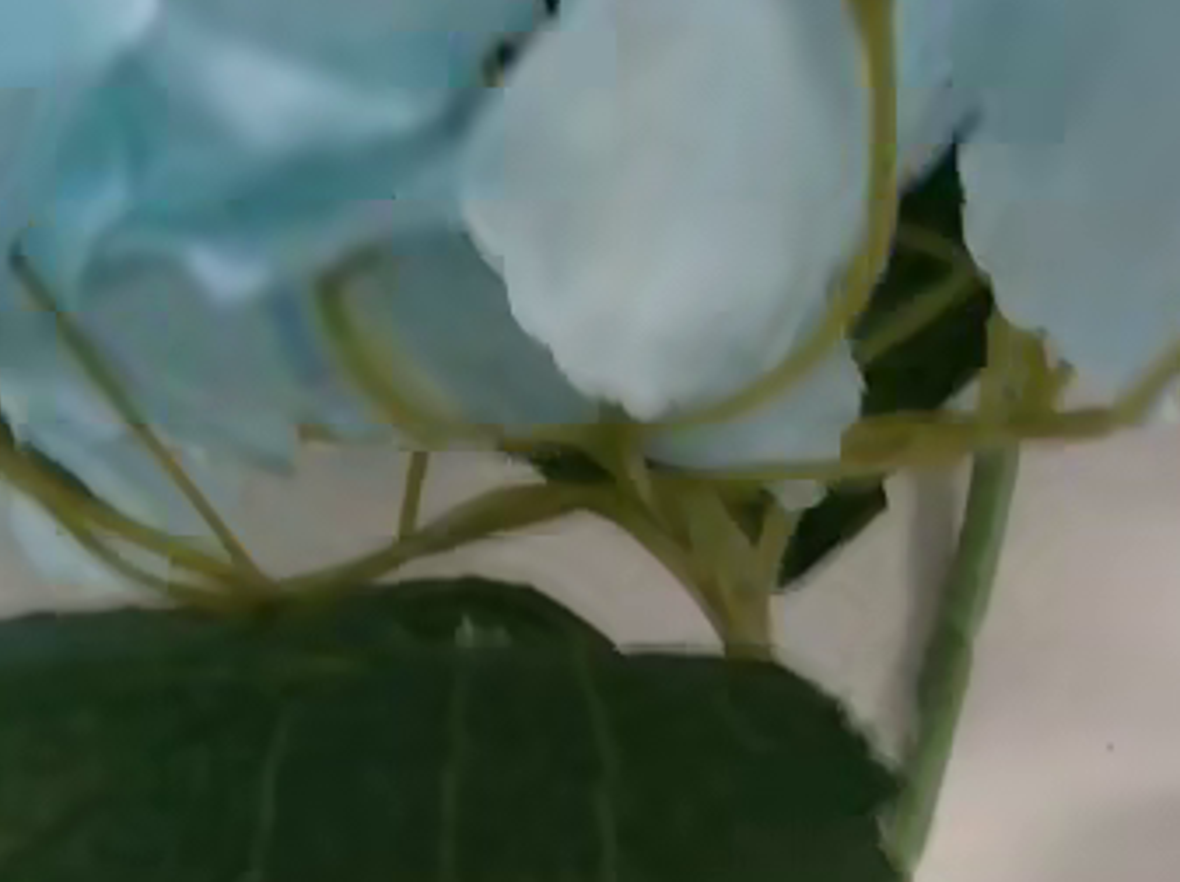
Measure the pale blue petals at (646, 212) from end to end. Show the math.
True size ≈ 2.1 cm
Edges: (546, 345), (803, 8)
Size in pixels = √((803 - 546)² + (345 - 8)²) = 424 px
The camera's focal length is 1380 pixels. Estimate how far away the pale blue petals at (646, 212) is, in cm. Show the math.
Distance = focal length × true size / size in pixels = 1380 × 2.1 / 424 = 6.8 cm
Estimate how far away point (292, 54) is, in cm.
7.6
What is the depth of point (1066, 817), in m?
0.192
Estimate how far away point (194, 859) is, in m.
0.073
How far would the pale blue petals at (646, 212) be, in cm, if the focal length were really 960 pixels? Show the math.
Distance = focal length × true size / size in pixels = 960 × 2.1 / 424 = 4.8 cm
